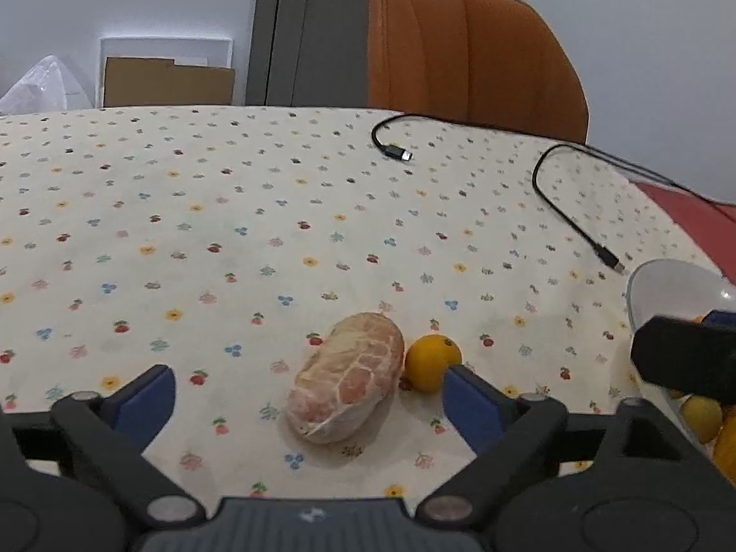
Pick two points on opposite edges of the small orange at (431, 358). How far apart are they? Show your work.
Actual size: about 2.5 cm
Endpoints: (411, 385), (448, 338)
Size in pixels = sqrt((448 - 411)^2 + (385 - 338)^2) = 60 px
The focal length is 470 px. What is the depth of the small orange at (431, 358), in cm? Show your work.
Depth = focal length * actual size / size in pixels = 470 * 2.5 / 60 = 19.6 cm
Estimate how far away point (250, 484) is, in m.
0.153
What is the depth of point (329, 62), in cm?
153.7
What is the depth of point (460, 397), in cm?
12.5
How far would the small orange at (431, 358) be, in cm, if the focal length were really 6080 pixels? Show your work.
Depth = focal length * actual size / size in pixels = 6080 * 2.5 / 60 = 253.3 cm
